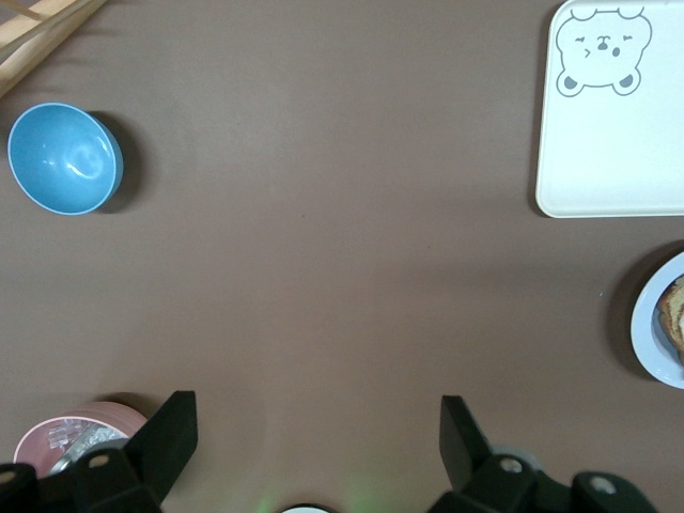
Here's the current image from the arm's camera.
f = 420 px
- Distance of pixel (134, 384) from the lens in m?
= 0.639
- Distance of pixel (107, 450) from the lens in m?
= 0.114
- Distance of pixel (207, 87) from the lens in m?
= 0.535
- Distance of pixel (417, 260) from the lens in m?
= 0.582
- Distance of pixel (336, 300) from the lens in m?
= 0.599
- Distance of pixel (538, 97) from the lens in m?
= 0.527
